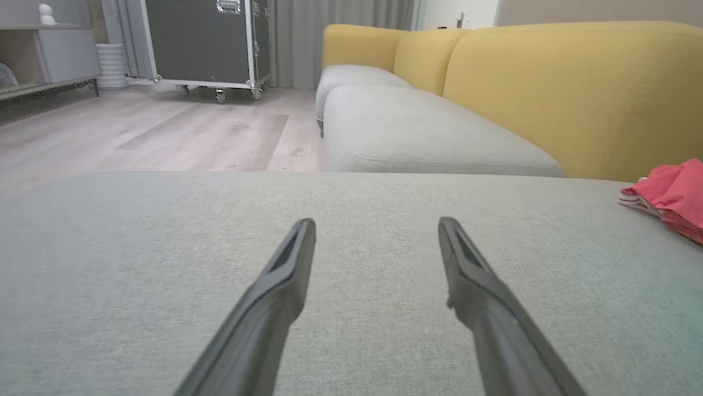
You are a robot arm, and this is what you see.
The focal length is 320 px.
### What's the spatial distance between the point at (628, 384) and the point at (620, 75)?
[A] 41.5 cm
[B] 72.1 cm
B

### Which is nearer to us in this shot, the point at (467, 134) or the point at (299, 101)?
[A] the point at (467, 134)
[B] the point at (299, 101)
A

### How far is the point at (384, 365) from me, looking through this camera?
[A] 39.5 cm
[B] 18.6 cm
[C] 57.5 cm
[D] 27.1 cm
B

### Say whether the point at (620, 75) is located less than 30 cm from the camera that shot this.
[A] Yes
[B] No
B

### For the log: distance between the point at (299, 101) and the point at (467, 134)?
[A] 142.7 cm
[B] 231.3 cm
B

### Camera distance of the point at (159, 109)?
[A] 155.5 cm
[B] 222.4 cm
B

